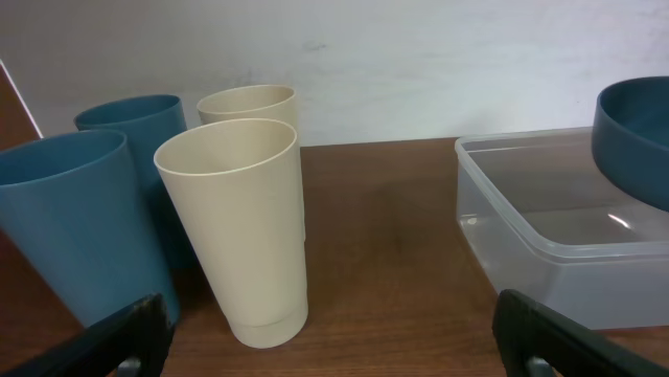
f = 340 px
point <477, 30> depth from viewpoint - 0.54 meters.
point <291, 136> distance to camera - 0.23 meters.
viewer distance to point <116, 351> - 0.07 meters.
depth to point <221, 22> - 0.53 meters.
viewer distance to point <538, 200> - 0.40 meters.
